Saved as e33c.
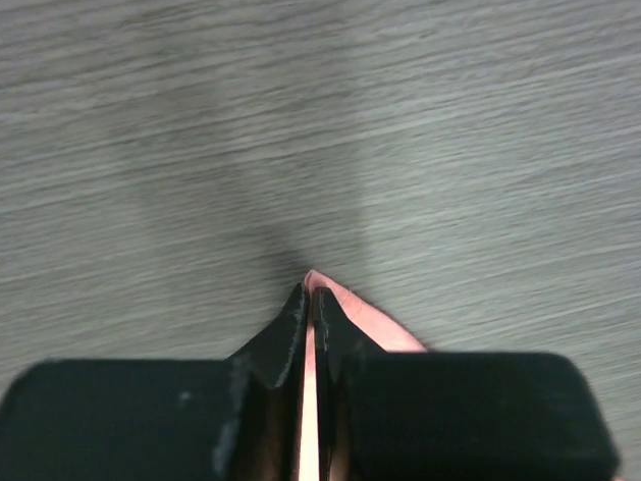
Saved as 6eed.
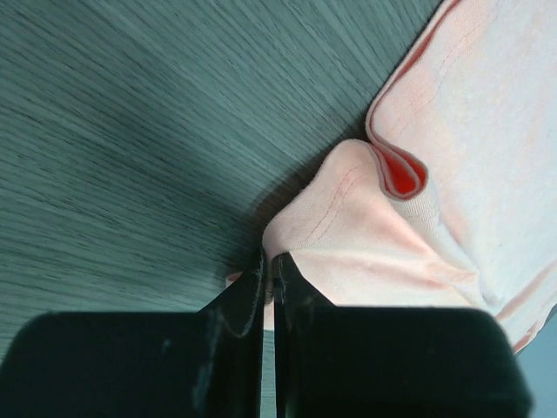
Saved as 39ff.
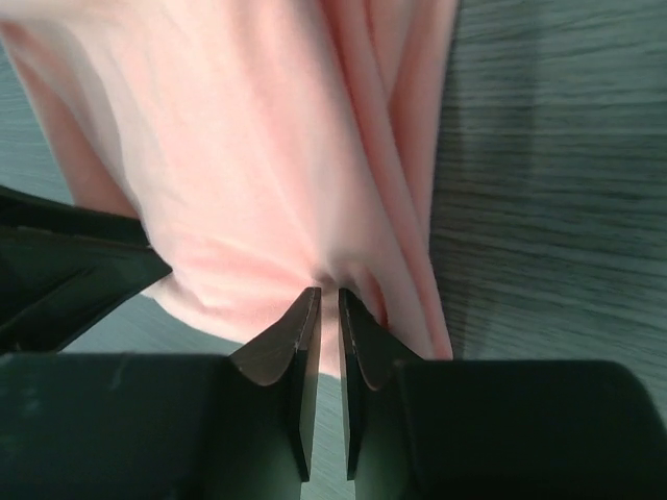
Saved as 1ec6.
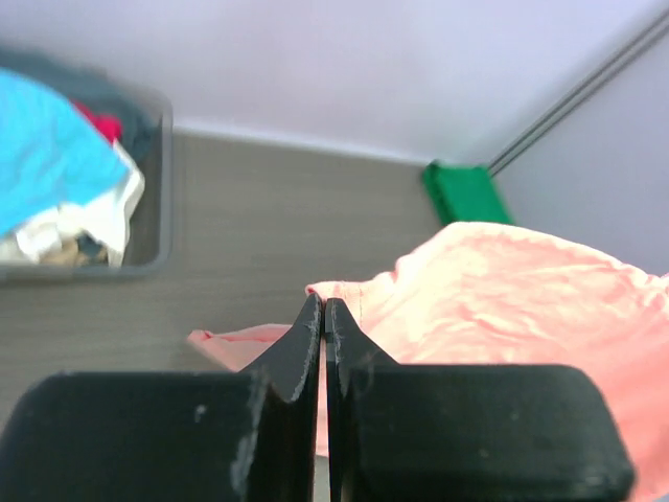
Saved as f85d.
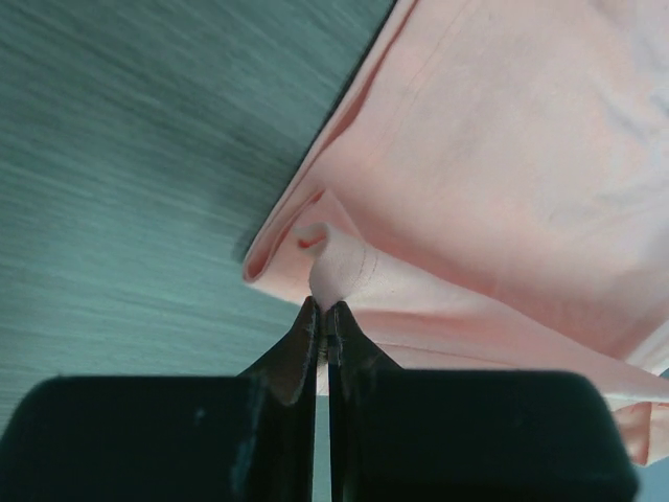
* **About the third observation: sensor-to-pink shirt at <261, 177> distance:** 15.1cm
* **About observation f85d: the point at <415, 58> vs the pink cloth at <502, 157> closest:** the point at <415, 58>
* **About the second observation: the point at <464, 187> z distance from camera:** 21.4cm
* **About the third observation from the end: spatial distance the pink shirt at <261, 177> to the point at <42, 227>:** 13.1cm
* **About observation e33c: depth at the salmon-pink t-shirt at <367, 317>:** 15.6cm
